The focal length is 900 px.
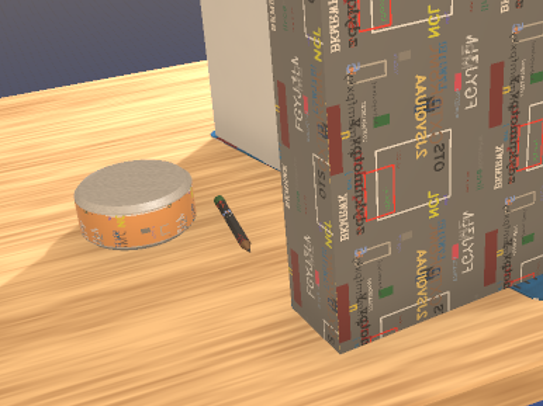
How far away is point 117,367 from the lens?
513 mm

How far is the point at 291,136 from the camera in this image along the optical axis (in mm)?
481

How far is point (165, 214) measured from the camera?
0.62 metres

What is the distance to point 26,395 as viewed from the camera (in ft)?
1.63

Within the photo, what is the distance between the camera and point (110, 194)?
0.64m

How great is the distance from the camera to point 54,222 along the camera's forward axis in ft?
2.23

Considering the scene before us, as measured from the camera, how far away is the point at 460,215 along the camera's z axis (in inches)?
19.94

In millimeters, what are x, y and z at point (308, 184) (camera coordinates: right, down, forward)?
(20, -10, 478)

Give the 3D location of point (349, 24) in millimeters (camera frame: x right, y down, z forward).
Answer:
(37, -85, 424)

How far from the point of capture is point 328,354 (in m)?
0.51

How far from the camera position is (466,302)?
1.759ft
